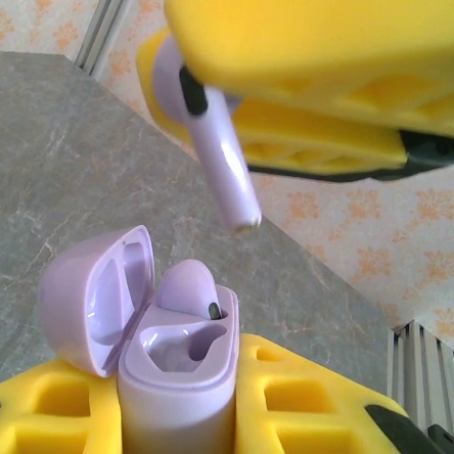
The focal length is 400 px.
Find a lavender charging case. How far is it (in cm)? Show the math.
Position in the image: (103, 323)
Opposite edges: (48, 341), (239, 338)
Size in pixels = √((239 − 48)² + (341 − 338)²) = 191 px
Real size ≈ 3.4 cm
Depth = focal length × real size ÷ size in pixels = 400 × 3.4 ÷ 191 = 7.1 cm
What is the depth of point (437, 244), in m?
0.59
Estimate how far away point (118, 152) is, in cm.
56.1
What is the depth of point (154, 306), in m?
0.09
